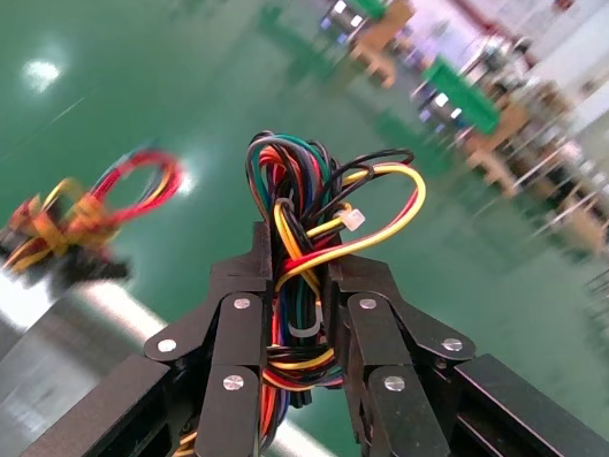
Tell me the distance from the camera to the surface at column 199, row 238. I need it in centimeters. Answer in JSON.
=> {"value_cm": 170}
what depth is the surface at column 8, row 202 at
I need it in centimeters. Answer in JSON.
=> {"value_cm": 133}
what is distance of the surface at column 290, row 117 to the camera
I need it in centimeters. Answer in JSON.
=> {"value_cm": 258}
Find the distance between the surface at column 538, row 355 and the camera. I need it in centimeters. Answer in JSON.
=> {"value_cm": 260}
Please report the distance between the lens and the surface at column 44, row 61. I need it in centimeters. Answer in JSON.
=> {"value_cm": 174}
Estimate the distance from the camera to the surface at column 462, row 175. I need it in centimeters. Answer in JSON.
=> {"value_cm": 351}
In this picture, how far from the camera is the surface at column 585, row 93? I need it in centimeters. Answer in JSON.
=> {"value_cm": 376}
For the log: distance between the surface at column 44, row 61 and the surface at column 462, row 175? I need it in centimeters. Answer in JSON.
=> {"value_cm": 269}
